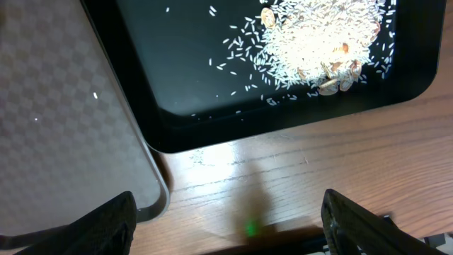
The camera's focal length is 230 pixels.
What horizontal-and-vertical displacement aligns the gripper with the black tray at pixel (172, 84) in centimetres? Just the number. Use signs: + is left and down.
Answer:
[+5.6, -1.0]
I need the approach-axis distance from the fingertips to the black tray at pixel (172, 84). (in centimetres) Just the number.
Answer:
16.7
